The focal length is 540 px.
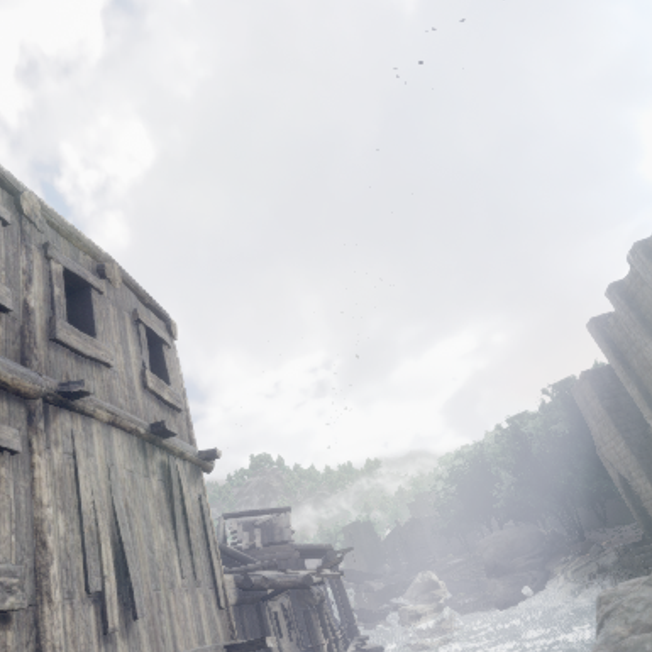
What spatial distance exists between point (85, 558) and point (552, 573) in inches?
2111

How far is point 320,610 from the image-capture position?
19.7 metres

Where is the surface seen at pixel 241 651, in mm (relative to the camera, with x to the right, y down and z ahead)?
(-1247, 4367, 7959)

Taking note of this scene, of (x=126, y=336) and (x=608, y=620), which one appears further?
(x=608, y=620)

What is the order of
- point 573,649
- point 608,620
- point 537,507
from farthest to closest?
point 537,507 > point 573,649 > point 608,620

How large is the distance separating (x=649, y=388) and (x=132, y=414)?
31793 mm

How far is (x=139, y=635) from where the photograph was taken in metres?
5.91

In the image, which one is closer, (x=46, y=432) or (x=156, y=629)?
(x=46, y=432)

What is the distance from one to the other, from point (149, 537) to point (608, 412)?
37560 mm

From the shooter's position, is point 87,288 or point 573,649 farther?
point 573,649

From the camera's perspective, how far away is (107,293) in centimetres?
804

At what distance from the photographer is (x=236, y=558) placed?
26.6 metres

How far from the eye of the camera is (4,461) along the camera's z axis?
179 inches

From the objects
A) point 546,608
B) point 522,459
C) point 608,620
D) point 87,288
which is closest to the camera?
point 87,288

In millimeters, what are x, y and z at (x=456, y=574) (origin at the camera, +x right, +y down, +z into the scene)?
(15079, 29911, 74934)

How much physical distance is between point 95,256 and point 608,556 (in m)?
47.9

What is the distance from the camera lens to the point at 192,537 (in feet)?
26.6

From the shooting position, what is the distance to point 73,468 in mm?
5612

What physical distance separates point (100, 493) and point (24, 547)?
54.1 inches

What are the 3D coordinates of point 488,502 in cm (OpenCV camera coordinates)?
(1923, 2108, 7484)

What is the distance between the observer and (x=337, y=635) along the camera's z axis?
2150 centimetres

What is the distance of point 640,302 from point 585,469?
24.0 m

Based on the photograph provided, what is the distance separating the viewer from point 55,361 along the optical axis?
5995 mm
